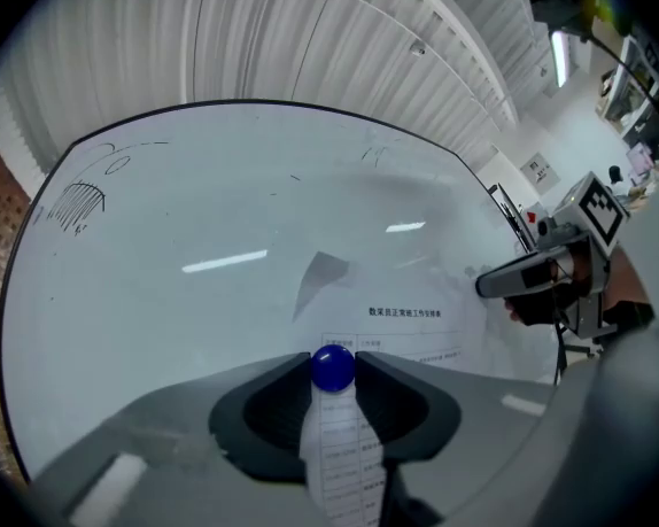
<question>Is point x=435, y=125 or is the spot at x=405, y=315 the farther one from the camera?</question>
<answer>point x=435, y=125</answer>
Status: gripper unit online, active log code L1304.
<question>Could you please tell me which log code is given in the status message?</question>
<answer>The log code is L1304.</answer>
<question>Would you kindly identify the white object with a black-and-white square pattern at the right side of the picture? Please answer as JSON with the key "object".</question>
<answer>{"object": "cube-shaped block with a fiducial marker"}</answer>
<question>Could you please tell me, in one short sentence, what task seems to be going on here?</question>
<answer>A gripper seems to be placing or removing a round blue magnet that holds a printed sheet on a whiteboard.</answer>
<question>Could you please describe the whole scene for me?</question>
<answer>A wide-angle view shows a large whiteboard with some black scribbles at its upper left and a printed sheet with Chinese text near the gripper. The dark jaws of the gripper are around a round blue object at the lower middle. On the right, a hand holds another device with a patterned marker cube, and a pale corrugated surface is visible beyond the board.</answer>
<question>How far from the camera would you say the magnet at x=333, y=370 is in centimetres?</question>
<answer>9.5</answer>
